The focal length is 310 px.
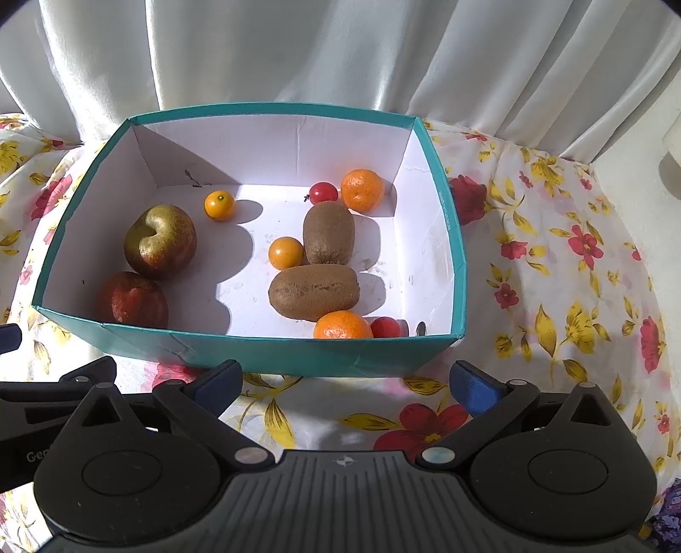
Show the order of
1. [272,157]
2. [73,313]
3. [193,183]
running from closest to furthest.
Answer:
[73,313] → [272,157] → [193,183]

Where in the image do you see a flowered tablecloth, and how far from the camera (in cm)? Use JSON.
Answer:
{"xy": [575, 277], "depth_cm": 33.5}

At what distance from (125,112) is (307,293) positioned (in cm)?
39.2

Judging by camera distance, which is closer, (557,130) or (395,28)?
(395,28)

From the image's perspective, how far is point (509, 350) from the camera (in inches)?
11.12

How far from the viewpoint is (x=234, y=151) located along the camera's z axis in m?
0.290

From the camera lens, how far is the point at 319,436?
233mm

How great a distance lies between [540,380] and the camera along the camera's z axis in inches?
10.69

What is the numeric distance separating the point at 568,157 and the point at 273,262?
22.37 inches

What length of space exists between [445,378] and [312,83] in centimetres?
38.8

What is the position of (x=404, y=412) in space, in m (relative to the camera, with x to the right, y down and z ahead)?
(0.050, 0.105, 0.248)

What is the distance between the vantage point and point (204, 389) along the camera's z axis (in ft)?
0.301

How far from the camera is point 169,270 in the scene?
0.244 metres

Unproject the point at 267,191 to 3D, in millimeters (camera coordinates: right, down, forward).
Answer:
(-85, -105, 332)

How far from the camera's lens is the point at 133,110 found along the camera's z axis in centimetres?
32.7

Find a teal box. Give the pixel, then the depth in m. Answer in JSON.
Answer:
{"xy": [297, 351], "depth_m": 0.173}

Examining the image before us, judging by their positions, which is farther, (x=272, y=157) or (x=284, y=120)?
(x=272, y=157)

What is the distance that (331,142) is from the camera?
28.5 cm

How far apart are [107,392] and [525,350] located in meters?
0.335
